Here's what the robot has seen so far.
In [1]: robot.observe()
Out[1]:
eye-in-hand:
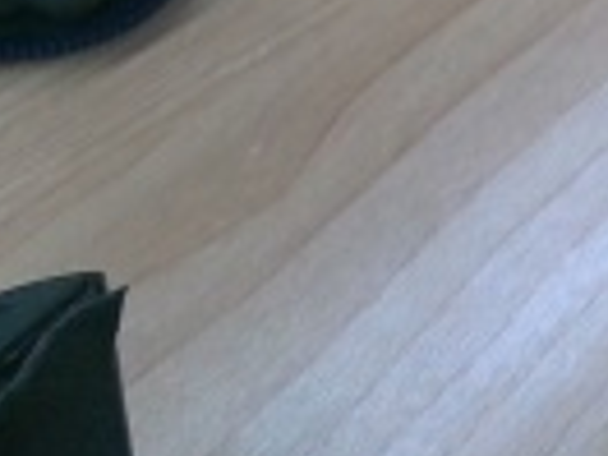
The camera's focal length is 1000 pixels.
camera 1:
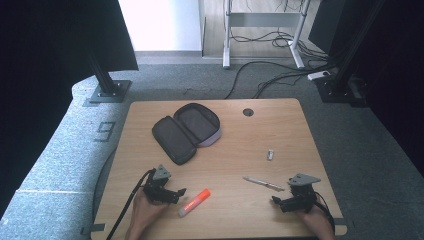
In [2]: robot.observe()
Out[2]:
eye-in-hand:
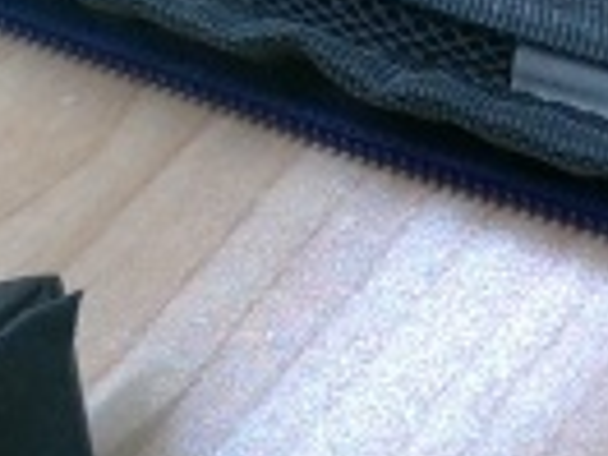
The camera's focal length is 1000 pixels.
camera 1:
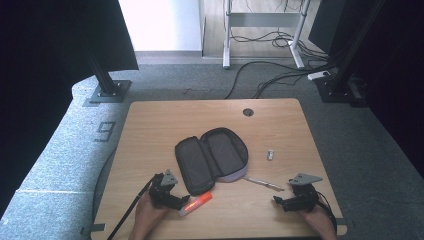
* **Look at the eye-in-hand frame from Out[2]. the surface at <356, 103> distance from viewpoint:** 11.4 cm
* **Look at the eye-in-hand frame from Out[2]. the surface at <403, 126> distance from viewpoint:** 11.1 cm
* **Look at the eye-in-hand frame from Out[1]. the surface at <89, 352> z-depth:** 9.1 cm
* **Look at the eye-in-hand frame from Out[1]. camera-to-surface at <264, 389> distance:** 12.2 cm
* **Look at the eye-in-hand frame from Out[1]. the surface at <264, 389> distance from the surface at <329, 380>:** 0.8 cm
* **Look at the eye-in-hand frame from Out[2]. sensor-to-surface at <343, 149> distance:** 11.4 cm
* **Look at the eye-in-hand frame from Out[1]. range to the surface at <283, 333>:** 12.6 cm
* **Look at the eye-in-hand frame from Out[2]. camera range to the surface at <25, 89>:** 12.6 cm
